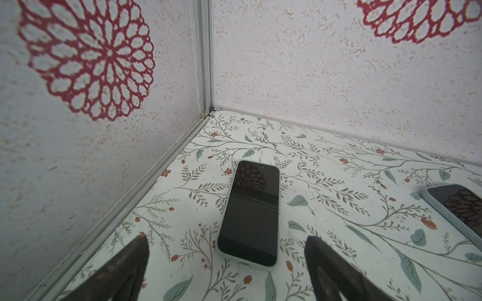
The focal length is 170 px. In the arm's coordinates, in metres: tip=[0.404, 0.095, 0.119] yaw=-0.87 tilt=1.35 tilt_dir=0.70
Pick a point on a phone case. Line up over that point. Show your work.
Phone case: pixel (225, 255)
Going straight down, the gripper lands: below the picture
Error right in the picture ≈ 0.000 m
Error up in the picture ≈ 0.038 m
Picture right, in the arm's axes = (cos(yaw), sin(yaw)) = (cos(-0.87), sin(-0.87)) = (0.645, -0.764)
Picture up, in the arm's axes = (-sin(yaw), cos(yaw)) = (0.764, 0.645)
Move = error right × picture right + error up × picture up = 0.000 × (0.645, -0.764) + 0.038 × (0.764, 0.645) = (0.029, 0.025) m
New position = tip + move = (0.404, 0.095) + (0.029, 0.025) = (0.433, 0.120) m
Distance to move = √(0.029² + 0.025²) = 0.038 m
Already lined up (within 0.02 m)? 0.038 ≥ 0.02, so no
